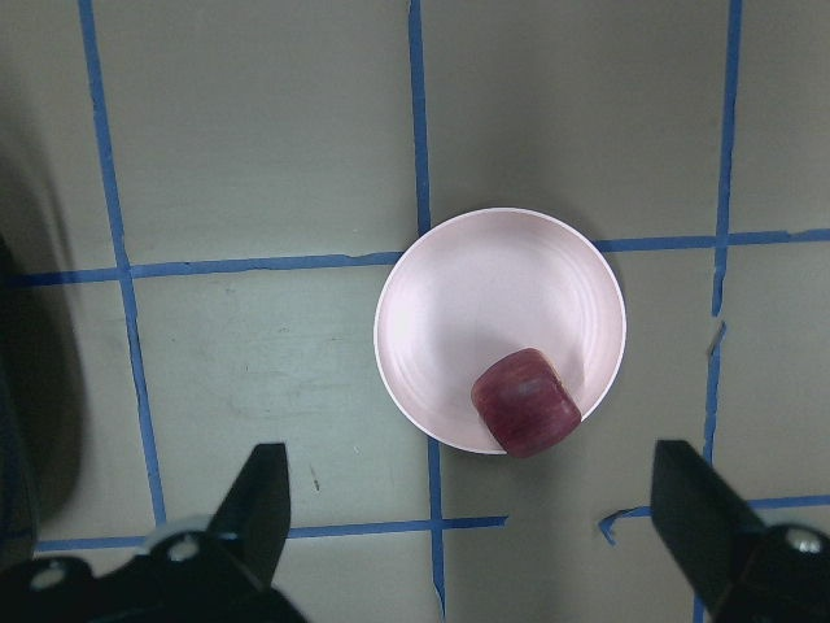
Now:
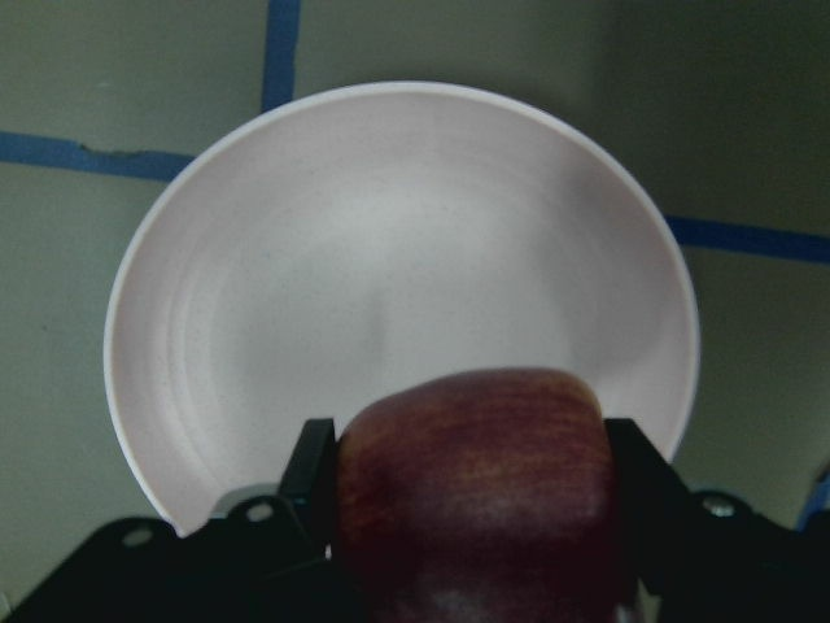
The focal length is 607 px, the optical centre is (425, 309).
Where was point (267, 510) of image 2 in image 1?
on the gripper
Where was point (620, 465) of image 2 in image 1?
on the gripper
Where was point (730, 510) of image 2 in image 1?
on the gripper
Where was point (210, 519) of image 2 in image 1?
on the gripper
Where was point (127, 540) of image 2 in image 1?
on the gripper
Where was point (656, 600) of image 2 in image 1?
on the gripper
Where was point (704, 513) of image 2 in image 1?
on the gripper
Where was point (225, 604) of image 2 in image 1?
on the gripper
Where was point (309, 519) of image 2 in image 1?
on the gripper
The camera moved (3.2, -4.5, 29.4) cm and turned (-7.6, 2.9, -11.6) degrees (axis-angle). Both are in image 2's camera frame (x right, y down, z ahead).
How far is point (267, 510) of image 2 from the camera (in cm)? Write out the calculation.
In image 1: it moves with the camera, so can't triangulate
Depth ≈ 10.9 cm
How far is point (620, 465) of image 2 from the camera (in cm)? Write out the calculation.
In image 1: it moves with the camera, so can't triangulate
Depth ≈ 13.4 cm
